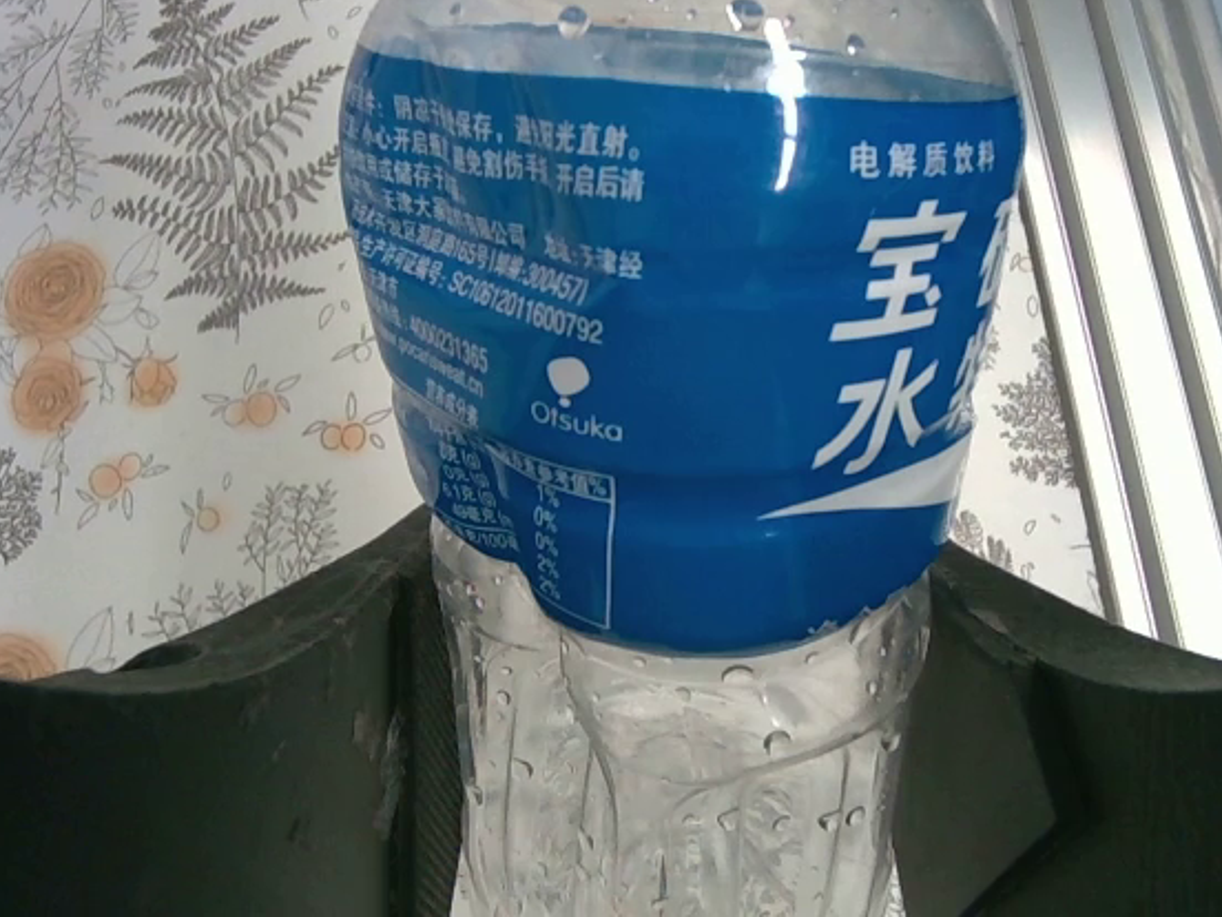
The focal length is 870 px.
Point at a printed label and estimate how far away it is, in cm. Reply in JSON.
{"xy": [680, 320], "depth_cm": 6.0}
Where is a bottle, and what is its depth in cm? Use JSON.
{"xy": [680, 136], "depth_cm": 5.5}
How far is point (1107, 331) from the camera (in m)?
0.315
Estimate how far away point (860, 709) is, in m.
0.079
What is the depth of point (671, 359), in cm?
6.1
